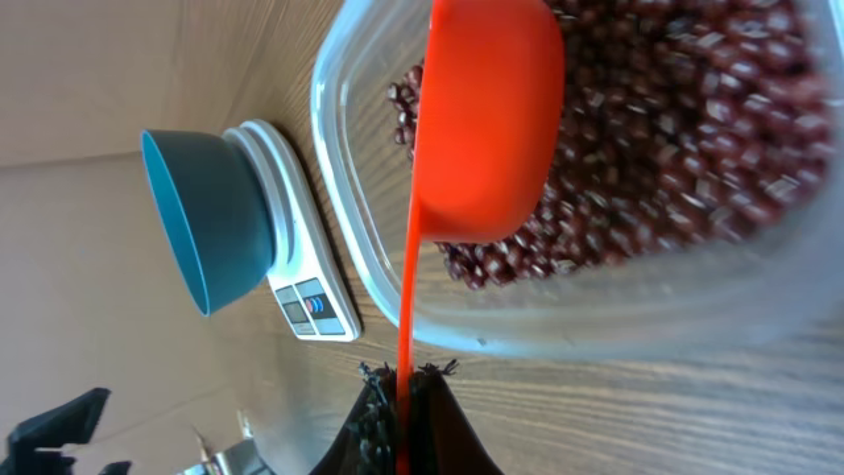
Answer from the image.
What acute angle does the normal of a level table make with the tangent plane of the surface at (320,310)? 82°.
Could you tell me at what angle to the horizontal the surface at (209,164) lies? 74°.
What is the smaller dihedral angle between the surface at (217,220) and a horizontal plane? 73°.
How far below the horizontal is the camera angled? 35°.
